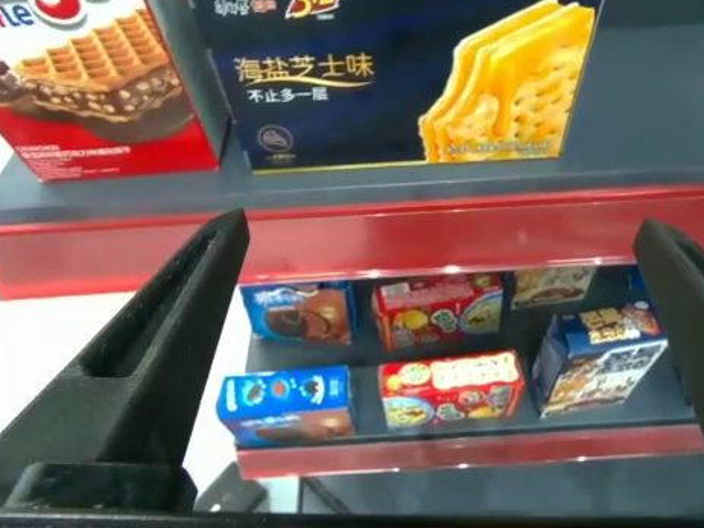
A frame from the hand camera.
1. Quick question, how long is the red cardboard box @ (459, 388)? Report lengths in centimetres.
The estimate for the length of the red cardboard box @ (459, 388) is 13.4 centimeters.
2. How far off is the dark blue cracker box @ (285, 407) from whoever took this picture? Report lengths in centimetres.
The distance between the lens and the dark blue cracker box @ (285, 407) is 46.5 centimeters.
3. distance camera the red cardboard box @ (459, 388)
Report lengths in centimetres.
The depth of the red cardboard box @ (459, 388) is 47.2 centimeters.
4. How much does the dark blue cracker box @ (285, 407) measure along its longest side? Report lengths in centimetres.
Judging from the image, the dark blue cracker box @ (285, 407) is about 12.6 centimeters long.
